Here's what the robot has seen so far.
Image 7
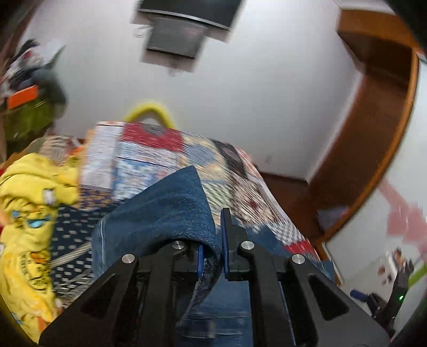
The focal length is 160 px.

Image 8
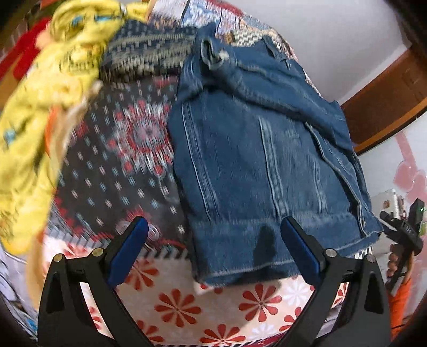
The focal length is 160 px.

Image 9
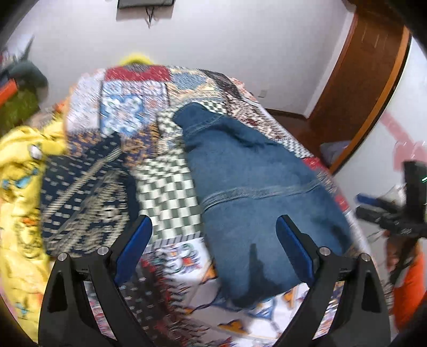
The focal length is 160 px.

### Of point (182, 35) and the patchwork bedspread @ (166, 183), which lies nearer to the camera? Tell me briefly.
The patchwork bedspread @ (166, 183) is closer to the camera.

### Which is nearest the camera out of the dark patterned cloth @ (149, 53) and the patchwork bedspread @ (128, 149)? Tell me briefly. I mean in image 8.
Going with the patchwork bedspread.

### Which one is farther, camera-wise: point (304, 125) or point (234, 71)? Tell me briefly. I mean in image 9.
I'd go with point (304, 125).

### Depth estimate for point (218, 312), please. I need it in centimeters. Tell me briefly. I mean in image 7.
The depth is 21.7 cm.

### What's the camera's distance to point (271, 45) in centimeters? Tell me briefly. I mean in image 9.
It's about 110.6 cm away.

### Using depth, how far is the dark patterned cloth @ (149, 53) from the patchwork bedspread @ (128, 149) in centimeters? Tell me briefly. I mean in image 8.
Roughly 18.8 cm.

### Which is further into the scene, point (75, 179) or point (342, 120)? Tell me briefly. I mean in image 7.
The more distant is point (342, 120).

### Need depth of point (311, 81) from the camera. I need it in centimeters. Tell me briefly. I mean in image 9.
154.1 cm.

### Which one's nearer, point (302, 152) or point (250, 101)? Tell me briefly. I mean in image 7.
Point (250, 101) is nearer.

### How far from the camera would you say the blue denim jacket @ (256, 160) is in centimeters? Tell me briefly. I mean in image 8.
I'd estimate 16.6 cm.

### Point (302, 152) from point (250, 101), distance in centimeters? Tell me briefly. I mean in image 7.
100.9 cm or so.

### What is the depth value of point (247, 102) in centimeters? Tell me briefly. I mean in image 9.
It's roughly 60.4 cm from the lens.

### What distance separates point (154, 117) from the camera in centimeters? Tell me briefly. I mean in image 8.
About 18.5 cm.

